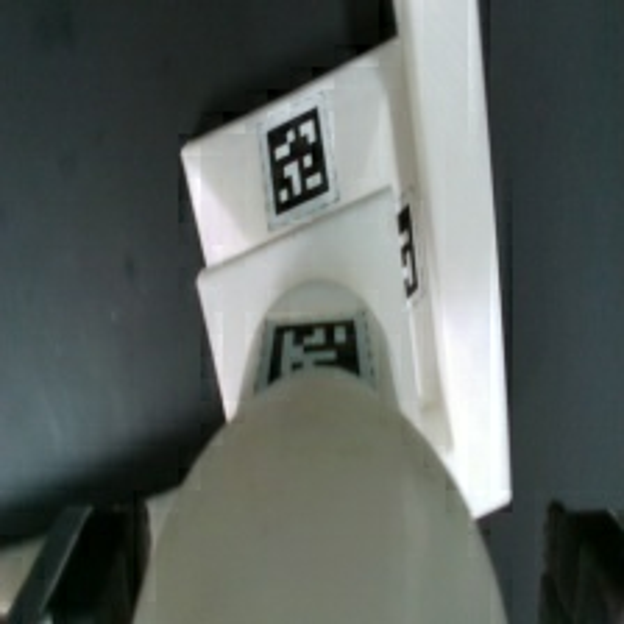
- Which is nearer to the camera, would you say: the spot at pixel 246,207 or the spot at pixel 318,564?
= spot at pixel 318,564
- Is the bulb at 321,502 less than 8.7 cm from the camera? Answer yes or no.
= Yes.
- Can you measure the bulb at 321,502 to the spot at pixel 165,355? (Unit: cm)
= 15.3
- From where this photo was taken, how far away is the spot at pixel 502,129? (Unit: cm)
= 17.7
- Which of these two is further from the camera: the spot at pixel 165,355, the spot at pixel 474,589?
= spot at pixel 165,355
